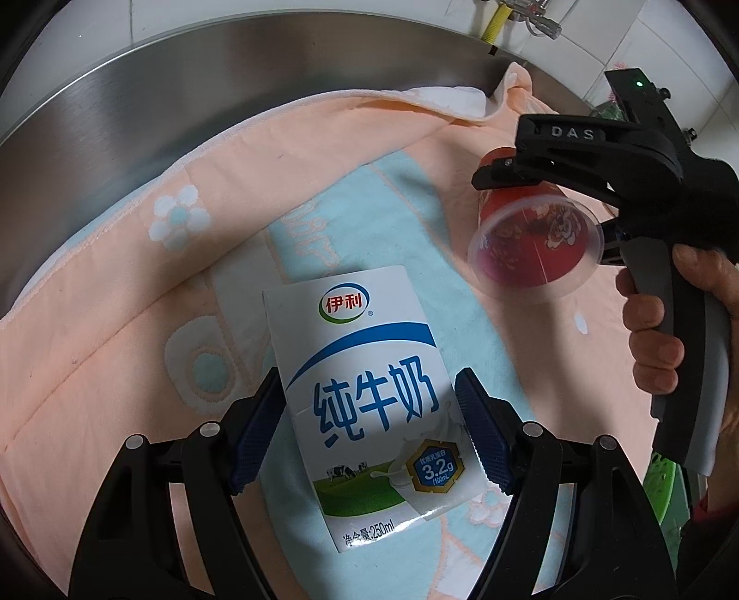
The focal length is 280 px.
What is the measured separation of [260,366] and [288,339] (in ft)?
0.138

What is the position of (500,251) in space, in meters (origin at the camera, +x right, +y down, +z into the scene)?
(0.090, -0.032, 0.184)

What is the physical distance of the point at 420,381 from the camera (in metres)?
0.104

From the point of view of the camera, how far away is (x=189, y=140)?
0.478 ft

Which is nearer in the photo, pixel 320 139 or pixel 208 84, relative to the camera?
pixel 208 84

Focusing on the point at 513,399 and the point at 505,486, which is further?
the point at 513,399

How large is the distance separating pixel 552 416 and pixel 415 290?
13.3 cm

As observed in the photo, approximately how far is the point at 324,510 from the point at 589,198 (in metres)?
0.495

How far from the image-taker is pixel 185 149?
14.9 cm

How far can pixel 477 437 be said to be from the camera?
0.088 metres

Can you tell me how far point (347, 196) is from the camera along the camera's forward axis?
0.194m

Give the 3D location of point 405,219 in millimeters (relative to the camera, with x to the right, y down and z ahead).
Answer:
(24, -56, 198)

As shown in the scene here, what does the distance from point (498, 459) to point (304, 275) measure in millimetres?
133

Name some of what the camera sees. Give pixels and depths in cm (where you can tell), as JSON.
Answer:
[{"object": "peach towel", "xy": [116, 369]}, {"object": "milk carton", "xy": [370, 397], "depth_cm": 9.8}]

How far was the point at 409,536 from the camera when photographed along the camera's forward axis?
0.355 feet

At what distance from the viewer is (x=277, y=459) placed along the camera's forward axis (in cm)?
11.3

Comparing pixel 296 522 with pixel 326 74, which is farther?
pixel 326 74

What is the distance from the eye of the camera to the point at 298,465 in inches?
4.52
